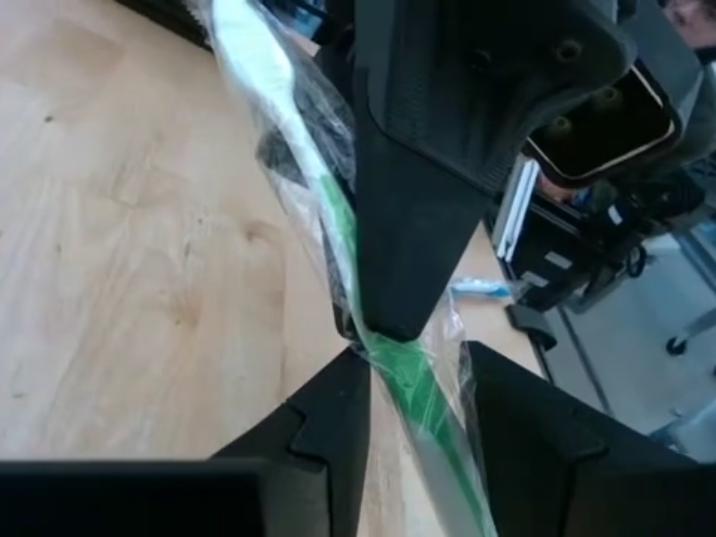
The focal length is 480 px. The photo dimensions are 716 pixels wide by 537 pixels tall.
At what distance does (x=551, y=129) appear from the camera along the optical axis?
0.169 metres

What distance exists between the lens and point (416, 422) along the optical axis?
0.309 feet

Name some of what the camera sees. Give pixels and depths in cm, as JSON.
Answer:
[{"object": "wrapped handle", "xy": [407, 396], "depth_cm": 9.4}]

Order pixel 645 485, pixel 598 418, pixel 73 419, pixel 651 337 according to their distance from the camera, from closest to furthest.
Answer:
1. pixel 645 485
2. pixel 598 418
3. pixel 73 419
4. pixel 651 337

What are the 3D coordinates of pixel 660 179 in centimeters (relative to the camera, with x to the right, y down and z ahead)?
(39.3, -11.5, 61.6)

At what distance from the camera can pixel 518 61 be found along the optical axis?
10.7 centimetres

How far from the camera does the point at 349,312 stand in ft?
0.312

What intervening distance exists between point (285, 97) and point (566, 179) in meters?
0.119

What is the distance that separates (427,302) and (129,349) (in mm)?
167

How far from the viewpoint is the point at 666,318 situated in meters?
3.574

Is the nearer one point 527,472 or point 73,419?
point 527,472

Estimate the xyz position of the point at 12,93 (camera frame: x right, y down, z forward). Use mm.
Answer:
(-195, -99, 275)

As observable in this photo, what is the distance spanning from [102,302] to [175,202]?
0.289 feet

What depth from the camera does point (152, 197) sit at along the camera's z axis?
0.925 feet

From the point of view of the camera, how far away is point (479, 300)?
41.3cm

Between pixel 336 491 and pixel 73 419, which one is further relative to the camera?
pixel 73 419

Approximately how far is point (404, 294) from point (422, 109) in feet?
0.122

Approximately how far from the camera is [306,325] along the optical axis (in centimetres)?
28.1
